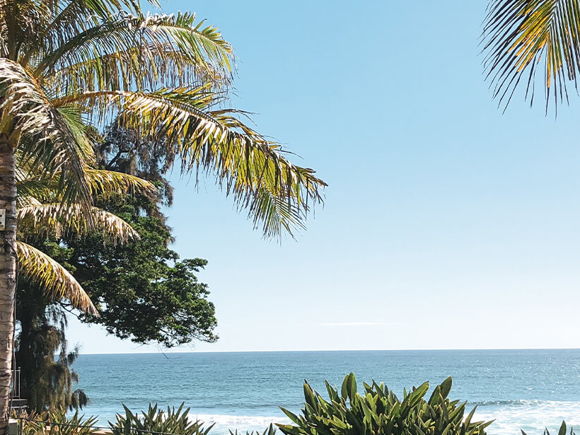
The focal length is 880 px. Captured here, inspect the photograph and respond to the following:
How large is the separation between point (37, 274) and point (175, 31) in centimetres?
594

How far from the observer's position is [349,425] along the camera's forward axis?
739cm

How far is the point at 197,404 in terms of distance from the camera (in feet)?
219

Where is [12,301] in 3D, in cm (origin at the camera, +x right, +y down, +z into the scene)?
(-361, 110, 1137)

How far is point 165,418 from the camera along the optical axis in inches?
388

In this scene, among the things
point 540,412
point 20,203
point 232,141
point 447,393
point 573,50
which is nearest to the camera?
point 573,50

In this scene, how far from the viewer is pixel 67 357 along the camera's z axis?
28592mm

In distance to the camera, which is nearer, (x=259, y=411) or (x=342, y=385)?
(x=342, y=385)

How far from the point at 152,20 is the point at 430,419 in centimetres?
606

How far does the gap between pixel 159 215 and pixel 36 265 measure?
14.8m

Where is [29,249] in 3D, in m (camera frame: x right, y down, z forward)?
(-4.22, 0.52, 14.22)

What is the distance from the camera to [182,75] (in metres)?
11.2

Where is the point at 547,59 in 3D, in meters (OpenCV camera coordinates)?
(1.28, -0.79, 4.51)

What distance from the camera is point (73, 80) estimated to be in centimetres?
1143

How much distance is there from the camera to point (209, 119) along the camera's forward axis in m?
9.61

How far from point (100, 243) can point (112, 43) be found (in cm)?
1656

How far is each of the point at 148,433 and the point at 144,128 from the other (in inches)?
135

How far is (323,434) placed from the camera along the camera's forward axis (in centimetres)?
745

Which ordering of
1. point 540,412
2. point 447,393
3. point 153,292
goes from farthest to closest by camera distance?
point 540,412
point 153,292
point 447,393

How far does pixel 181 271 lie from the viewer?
93.3 feet

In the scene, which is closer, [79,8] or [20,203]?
[79,8]

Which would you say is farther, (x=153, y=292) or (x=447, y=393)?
(x=153, y=292)

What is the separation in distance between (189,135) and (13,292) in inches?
136
